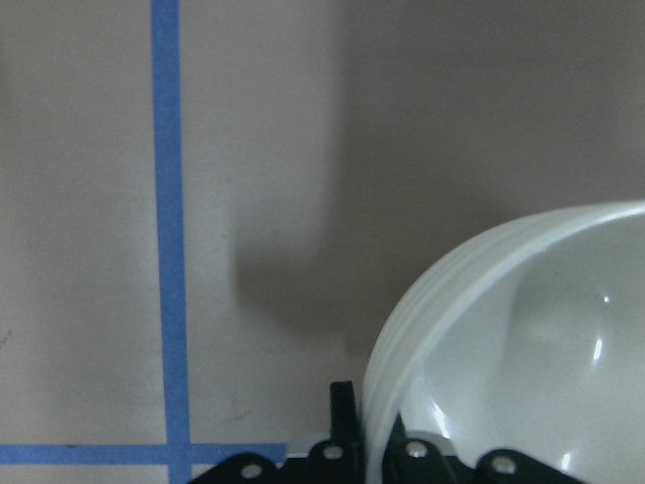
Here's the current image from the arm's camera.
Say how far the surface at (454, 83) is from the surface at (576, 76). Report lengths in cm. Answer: 4.9 centimeters.
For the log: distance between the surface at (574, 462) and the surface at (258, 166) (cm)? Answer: 17.3 centimeters.
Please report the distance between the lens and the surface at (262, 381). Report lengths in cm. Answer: 20.1 centimeters.
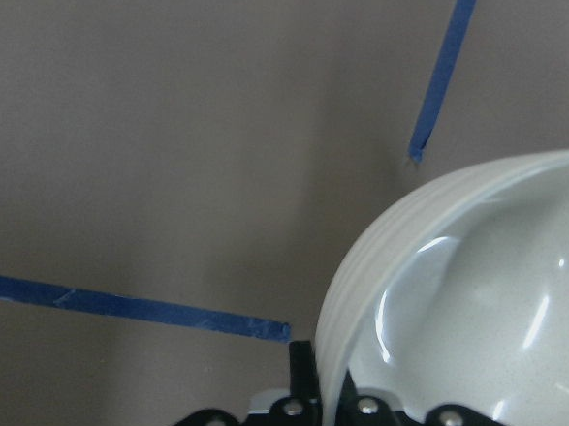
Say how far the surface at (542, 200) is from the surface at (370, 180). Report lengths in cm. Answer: 7.4 centimeters.
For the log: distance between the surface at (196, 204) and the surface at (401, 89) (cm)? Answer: 11.1 centimeters.
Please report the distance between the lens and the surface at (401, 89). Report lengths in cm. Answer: 21.5 centimeters.
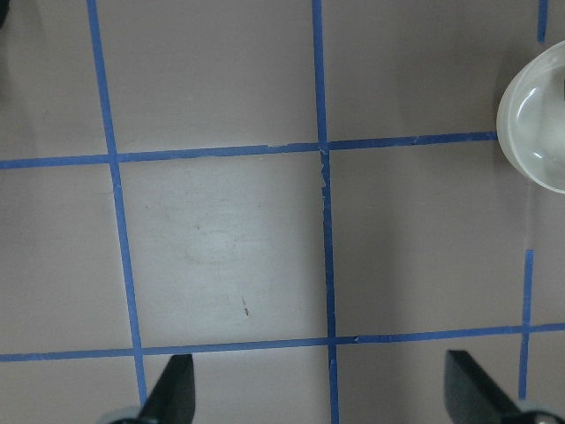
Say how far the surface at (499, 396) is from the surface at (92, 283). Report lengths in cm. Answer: 48.0 centimeters.
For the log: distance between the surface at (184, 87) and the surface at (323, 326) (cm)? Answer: 32.4 centimeters.
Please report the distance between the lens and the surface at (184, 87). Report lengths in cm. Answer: 45.2 centimeters.
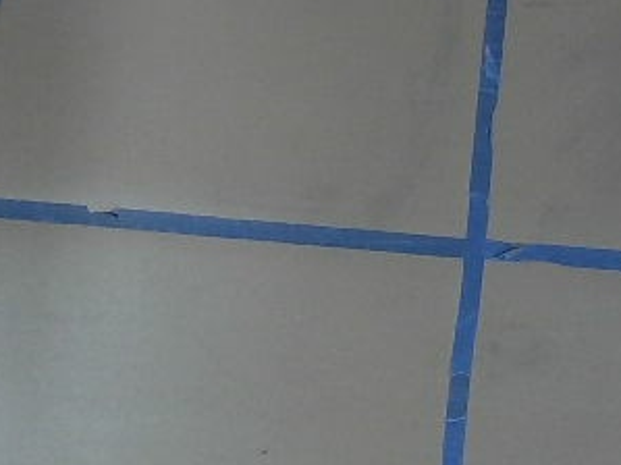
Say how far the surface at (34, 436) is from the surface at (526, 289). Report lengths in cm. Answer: 25.4 centimeters.
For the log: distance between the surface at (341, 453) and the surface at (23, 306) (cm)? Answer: 17.4 centimeters.
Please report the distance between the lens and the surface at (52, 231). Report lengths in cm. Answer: 47.0 centimeters.
